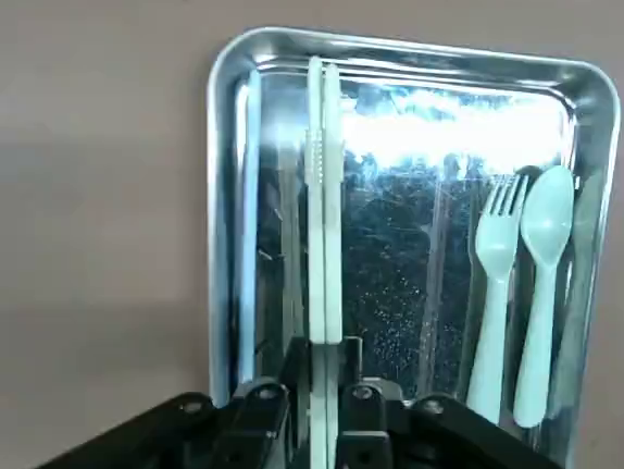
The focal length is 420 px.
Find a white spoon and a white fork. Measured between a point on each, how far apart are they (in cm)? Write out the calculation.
White spoon: at (543, 284), depth ≈ 23.0 cm
White fork: at (495, 284), depth ≈ 22.8 cm
Gap across the image ≈ 2.7 cm
Depth gap = 23.0 - 22.8 = 0.2 cm
Total distance = √(gap across the image² + depth gap²) = √(2.7² + 0.2²) = 2.7 cm
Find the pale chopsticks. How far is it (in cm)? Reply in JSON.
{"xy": [323, 230], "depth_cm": 14.1}
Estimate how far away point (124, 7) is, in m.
0.18
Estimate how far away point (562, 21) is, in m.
0.22
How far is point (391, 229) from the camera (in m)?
0.21
